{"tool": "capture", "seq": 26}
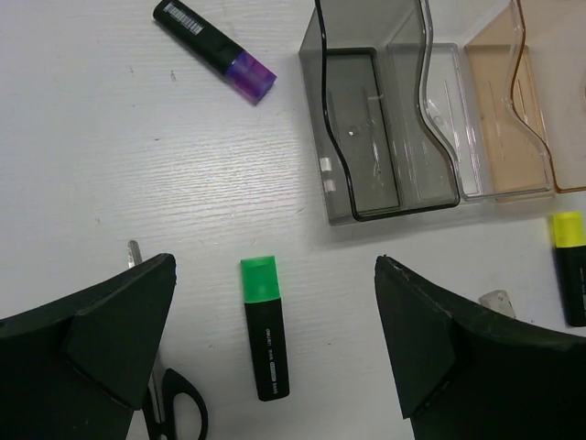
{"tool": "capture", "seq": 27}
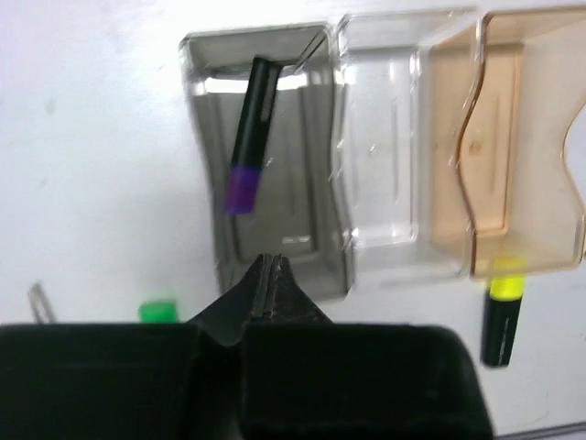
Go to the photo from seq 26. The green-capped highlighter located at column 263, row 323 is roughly 2.6 cm across.
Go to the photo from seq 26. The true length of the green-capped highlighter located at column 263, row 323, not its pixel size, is 10.4 cm.
